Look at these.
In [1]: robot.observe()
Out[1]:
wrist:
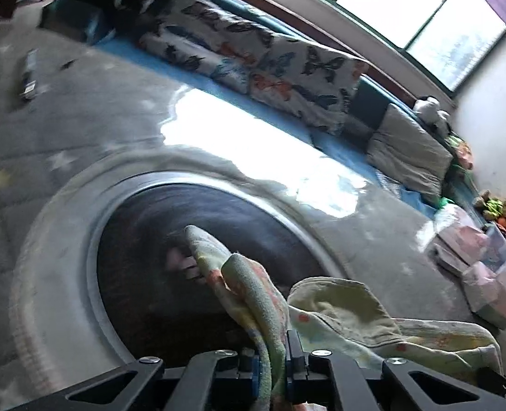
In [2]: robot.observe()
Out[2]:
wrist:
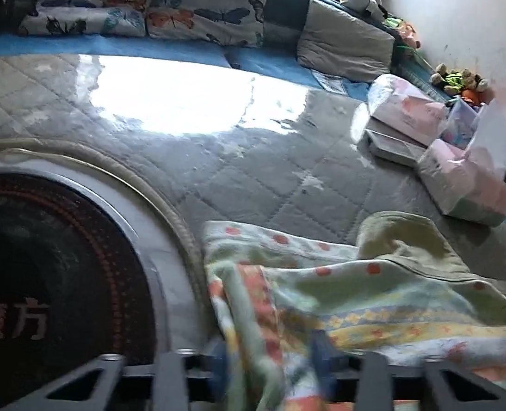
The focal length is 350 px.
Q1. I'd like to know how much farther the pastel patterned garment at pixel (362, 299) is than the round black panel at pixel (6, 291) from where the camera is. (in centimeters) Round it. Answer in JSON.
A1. {"answer_cm": 4}

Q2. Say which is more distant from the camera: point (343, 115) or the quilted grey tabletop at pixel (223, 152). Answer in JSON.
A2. {"answer": "point (343, 115)"}

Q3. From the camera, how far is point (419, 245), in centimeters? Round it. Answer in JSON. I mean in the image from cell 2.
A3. {"answer_cm": 25}

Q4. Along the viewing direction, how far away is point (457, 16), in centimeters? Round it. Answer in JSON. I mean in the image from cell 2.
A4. {"answer_cm": 173}

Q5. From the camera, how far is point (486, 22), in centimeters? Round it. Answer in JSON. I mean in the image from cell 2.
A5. {"answer_cm": 152}

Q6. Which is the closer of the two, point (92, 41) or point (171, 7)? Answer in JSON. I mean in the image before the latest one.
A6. {"answer": "point (92, 41)"}

